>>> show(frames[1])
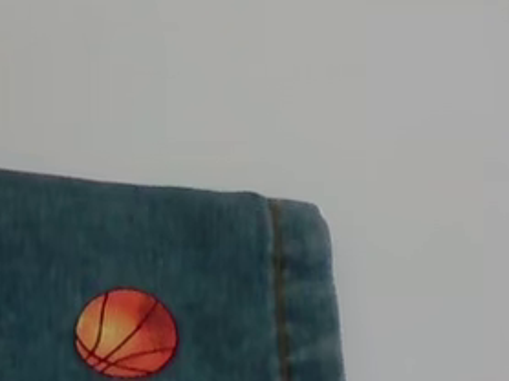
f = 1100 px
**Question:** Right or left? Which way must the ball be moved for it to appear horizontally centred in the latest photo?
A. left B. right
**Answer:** B.

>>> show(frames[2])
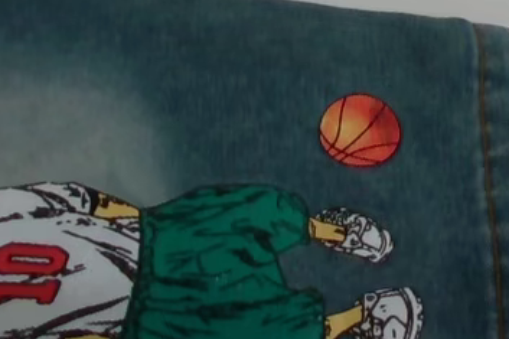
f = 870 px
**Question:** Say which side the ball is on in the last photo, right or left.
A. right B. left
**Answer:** A.

